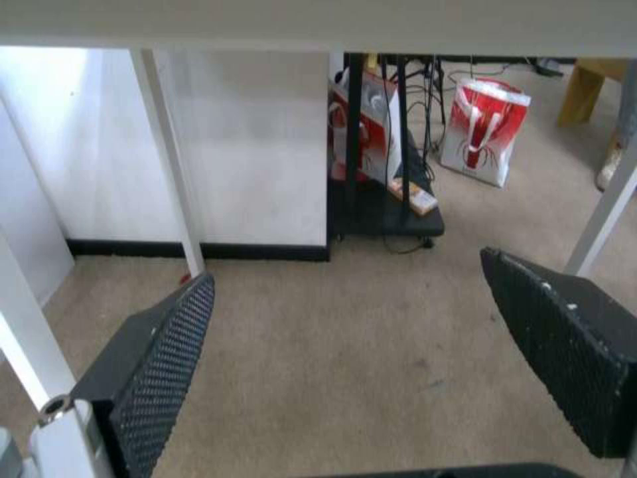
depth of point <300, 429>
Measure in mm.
The camera is 744mm from point <300, 429>.
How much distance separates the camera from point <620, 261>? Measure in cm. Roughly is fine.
115cm or so.
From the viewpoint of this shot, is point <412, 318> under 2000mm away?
yes
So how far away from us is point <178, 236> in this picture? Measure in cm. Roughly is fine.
Point <178, 236> sits about 108cm away.
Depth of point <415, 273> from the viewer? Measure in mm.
About 1086mm.
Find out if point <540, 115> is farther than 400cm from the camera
no
